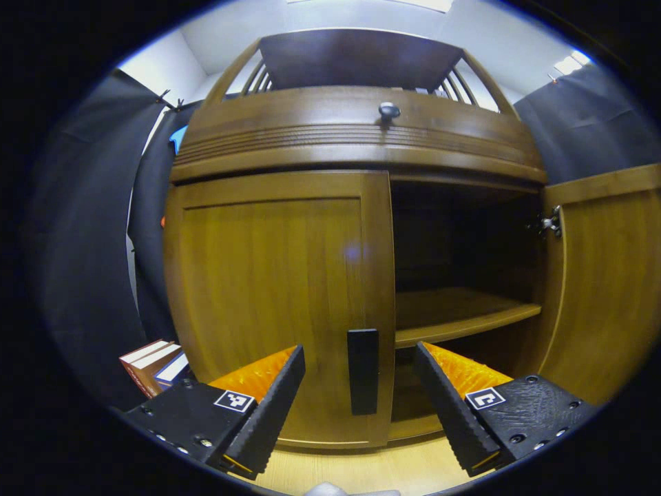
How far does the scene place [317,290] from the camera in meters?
0.22

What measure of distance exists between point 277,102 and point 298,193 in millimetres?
152

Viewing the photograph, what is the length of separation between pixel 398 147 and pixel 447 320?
25.8 centimetres

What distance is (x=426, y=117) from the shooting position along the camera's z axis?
8.36 inches

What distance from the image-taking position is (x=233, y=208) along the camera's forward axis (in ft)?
0.72

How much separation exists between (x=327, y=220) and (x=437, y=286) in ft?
1.33

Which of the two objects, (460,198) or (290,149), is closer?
(290,149)

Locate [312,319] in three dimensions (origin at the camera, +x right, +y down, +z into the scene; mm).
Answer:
(-21, 85, 220)

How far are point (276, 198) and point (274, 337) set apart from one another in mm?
169

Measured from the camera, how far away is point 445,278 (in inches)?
21.41

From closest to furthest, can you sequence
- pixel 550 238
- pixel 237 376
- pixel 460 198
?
pixel 237 376
pixel 550 238
pixel 460 198

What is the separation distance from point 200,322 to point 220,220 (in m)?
0.14

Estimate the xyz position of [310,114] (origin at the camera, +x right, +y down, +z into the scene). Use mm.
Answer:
(-30, -178, 217)

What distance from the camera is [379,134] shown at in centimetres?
21.2

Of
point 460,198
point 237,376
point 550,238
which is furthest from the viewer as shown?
point 460,198

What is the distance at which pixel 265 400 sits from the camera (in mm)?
77

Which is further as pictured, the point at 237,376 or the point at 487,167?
the point at 487,167

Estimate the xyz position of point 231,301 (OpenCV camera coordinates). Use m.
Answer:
(-0.112, 0.065, 0.220)

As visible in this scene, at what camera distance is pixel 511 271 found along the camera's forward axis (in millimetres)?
301

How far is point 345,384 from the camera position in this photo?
21.9 centimetres

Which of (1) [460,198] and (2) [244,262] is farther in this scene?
(1) [460,198]

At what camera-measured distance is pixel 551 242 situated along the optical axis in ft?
0.66

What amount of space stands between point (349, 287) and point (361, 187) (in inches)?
4.63
